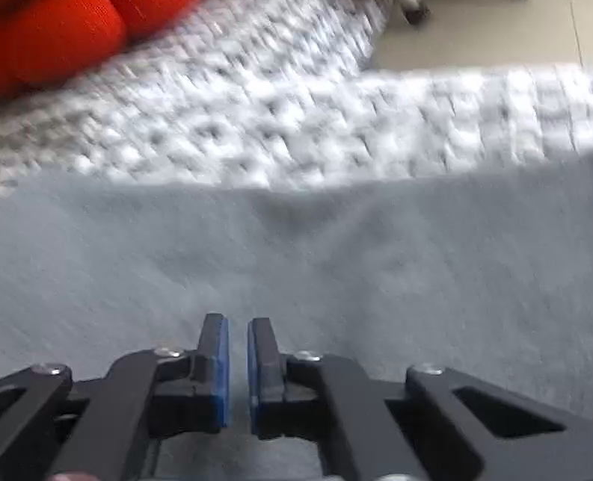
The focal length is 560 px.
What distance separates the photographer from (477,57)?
116.3 centimetres

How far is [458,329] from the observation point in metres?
0.165

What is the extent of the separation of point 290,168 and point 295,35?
0.325 m

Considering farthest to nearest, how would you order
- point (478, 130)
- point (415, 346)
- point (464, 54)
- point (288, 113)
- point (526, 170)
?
1. point (464, 54)
2. point (288, 113)
3. point (478, 130)
4. point (526, 170)
5. point (415, 346)

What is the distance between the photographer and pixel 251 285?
0.190 meters

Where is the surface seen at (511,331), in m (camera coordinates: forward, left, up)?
(0.160, -0.066, -0.028)

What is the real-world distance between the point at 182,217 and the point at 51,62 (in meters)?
0.375

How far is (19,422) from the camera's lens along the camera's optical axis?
70 millimetres

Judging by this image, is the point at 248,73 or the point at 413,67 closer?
the point at 248,73

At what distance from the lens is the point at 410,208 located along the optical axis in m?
0.203

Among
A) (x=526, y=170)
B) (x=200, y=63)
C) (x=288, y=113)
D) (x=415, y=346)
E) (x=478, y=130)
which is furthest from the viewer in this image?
(x=200, y=63)

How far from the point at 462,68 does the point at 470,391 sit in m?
1.182

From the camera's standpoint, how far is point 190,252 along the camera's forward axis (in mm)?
219

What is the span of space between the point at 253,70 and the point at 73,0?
0.204 metres

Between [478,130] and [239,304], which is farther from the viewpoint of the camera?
[478,130]

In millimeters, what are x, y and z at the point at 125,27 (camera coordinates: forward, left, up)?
(529, 175, 221)

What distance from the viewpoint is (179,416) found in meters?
0.094

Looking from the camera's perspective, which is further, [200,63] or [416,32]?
[416,32]

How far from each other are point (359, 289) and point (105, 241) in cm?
11.4

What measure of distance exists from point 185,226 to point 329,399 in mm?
153

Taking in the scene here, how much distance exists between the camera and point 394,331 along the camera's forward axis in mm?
169

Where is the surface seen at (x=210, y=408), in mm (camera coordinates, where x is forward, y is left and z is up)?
(95, 15, -30)

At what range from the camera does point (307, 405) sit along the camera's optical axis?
9.5 cm
